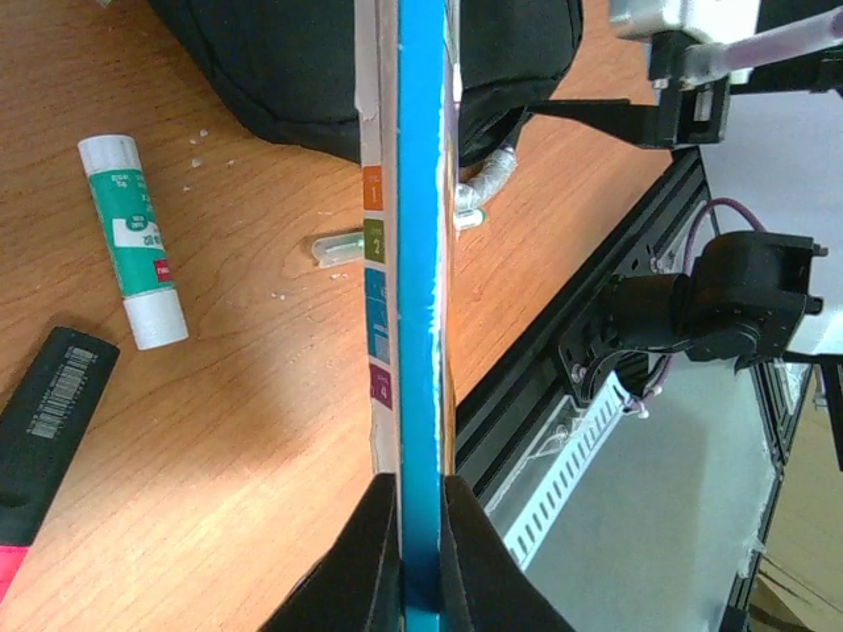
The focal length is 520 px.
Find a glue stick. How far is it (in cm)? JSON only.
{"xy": [131, 244], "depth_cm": 19.4}
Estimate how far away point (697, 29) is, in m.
0.175
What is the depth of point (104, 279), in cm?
20.4
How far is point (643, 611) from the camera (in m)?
0.502
